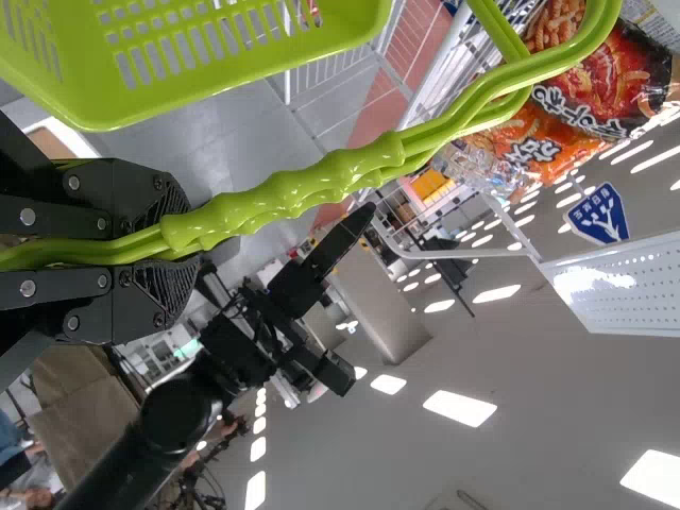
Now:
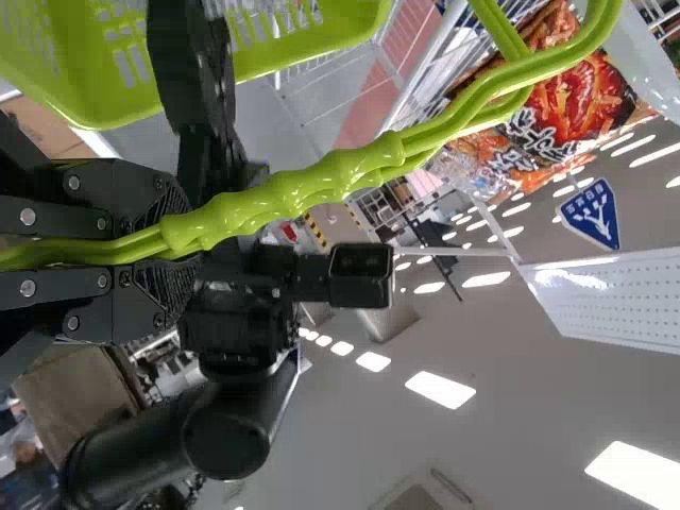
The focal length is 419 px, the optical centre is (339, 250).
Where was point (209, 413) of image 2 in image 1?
moved
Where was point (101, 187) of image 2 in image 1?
on the gripper
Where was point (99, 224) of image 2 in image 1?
on the gripper
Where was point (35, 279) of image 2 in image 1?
on the gripper
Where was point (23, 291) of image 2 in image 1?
on the gripper
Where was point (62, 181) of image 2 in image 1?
on the gripper
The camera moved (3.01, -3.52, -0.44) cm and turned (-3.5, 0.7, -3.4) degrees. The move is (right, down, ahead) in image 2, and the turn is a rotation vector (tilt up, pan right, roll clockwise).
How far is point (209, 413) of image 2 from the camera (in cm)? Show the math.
In image 1: it moved, so can't triangulate
Estimated depth ≈ 33.4 cm
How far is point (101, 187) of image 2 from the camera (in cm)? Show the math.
In image 1: it moves with the camera, so can't triangulate
Estimated depth ≈ 13.6 cm
